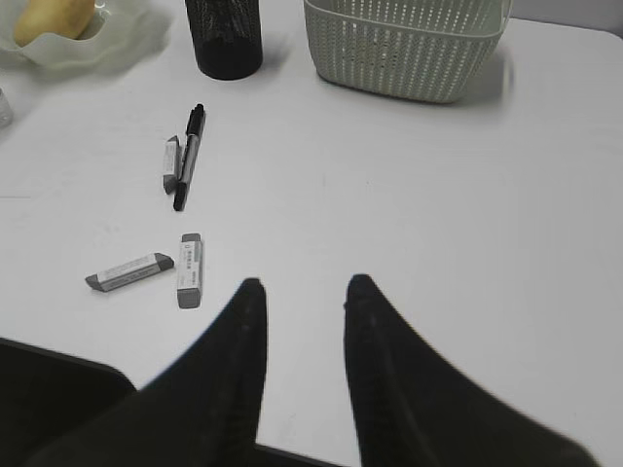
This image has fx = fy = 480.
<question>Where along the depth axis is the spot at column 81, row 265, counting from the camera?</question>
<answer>Roughly 0.372m.</answer>
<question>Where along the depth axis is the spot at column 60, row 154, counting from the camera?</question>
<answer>Roughly 0.445m.</answer>
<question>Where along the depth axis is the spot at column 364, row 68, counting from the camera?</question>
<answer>Roughly 0.480m.</answer>
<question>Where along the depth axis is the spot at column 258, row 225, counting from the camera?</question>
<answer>Roughly 0.398m.</answer>
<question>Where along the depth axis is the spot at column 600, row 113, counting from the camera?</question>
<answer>Roughly 0.491m.</answer>
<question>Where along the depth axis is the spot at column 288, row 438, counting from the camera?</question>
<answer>Roughly 0.299m.</answer>
